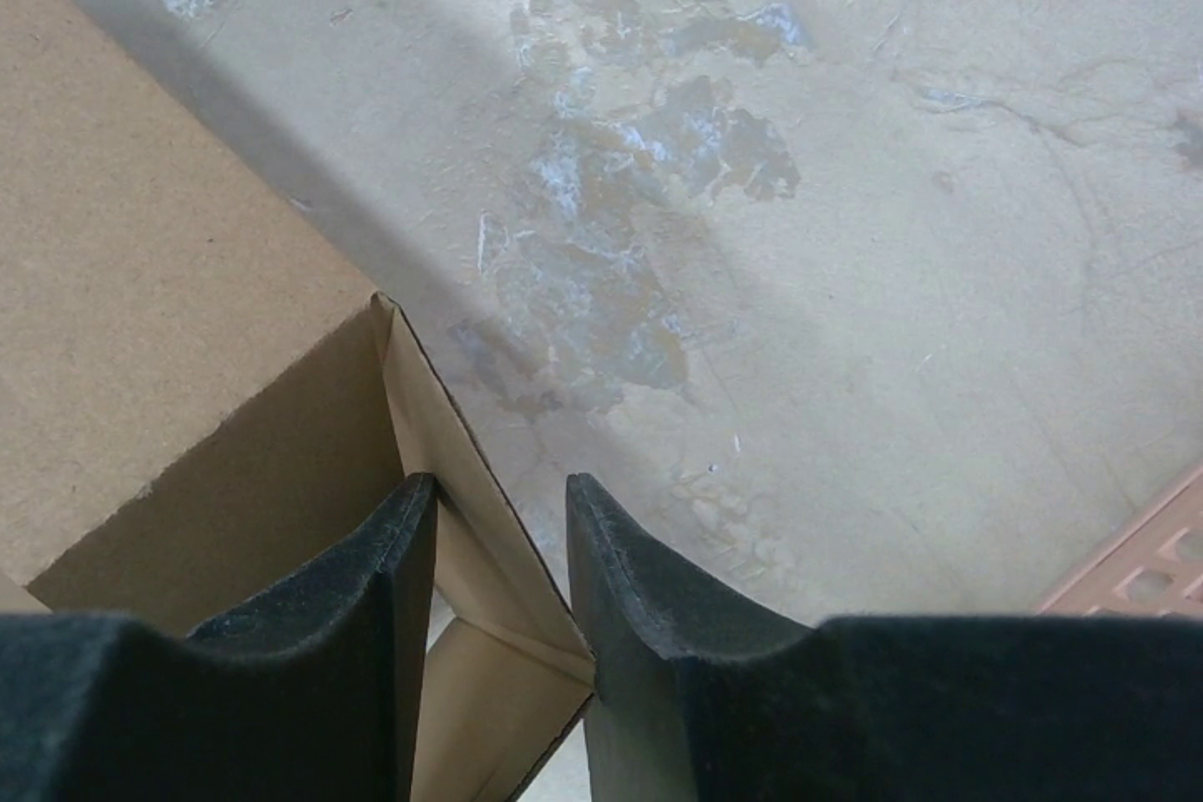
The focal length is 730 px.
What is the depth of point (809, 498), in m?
0.275
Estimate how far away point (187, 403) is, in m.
0.116
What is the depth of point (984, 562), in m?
0.273
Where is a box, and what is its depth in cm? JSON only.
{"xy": [127, 368], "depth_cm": 11.9}
